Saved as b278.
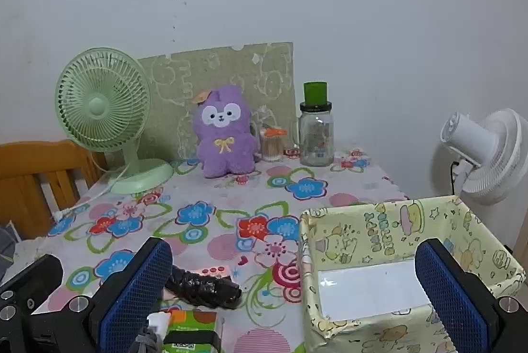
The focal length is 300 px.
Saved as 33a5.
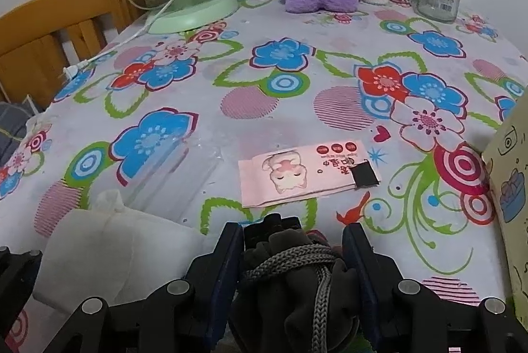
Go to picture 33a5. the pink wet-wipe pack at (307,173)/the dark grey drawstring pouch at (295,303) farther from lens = The pink wet-wipe pack.
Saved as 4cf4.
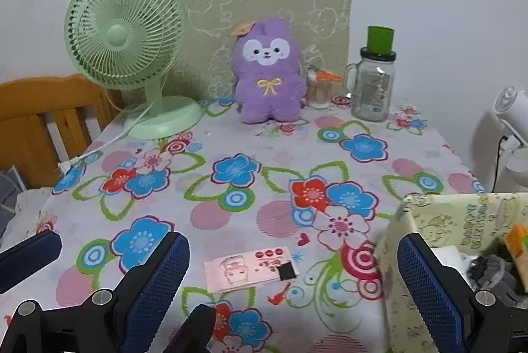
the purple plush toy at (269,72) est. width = 13.2cm.
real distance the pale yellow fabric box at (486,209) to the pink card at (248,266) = 24.7cm.
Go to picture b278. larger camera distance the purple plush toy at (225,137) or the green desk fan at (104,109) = The purple plush toy.
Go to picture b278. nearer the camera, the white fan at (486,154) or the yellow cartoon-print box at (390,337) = The yellow cartoon-print box.
